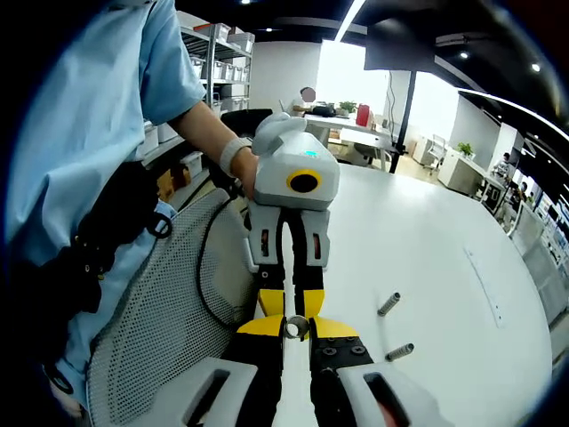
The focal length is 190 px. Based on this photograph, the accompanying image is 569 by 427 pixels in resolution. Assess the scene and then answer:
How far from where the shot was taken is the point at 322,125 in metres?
1.97

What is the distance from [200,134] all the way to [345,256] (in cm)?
34.6

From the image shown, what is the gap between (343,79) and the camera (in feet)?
10.16

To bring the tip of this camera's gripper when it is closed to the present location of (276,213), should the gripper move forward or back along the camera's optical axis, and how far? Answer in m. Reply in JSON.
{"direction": "forward", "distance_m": 0.057}

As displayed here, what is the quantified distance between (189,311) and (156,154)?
132.7 cm

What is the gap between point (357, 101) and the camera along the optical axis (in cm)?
333.7

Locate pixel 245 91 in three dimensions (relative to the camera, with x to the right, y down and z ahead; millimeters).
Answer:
(-950, -2730, 2974)

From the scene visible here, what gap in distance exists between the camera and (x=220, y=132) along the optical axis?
9.67 inches

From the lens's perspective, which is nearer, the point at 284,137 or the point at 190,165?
the point at 284,137

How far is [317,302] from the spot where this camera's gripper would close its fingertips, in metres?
0.04

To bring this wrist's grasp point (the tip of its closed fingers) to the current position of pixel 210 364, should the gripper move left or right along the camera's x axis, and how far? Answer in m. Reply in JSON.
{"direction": "left", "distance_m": 0.036}

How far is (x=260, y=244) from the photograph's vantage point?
0.17 m

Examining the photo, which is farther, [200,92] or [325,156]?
[200,92]

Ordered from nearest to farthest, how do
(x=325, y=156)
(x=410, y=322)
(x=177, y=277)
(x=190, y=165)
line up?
(x=325, y=156) < (x=177, y=277) < (x=410, y=322) < (x=190, y=165)

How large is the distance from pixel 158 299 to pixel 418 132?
5.24 metres

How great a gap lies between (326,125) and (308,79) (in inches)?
94.55

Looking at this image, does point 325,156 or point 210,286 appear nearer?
point 325,156

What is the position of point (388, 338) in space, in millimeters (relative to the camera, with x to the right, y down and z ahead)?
(151, 177, 234)

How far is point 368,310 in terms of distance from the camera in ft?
0.90

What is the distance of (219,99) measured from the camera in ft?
7.01

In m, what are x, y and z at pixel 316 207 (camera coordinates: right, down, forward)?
(0.024, -0.019, 0.185)

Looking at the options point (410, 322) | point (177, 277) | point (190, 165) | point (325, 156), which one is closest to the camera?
point (325, 156)

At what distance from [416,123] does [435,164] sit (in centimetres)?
109.7

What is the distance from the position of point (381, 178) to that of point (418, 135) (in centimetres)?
446.3

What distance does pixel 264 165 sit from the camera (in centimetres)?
14.7

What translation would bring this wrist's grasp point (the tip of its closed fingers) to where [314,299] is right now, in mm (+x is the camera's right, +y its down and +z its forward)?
(15, 2, 32)

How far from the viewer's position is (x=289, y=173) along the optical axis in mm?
143
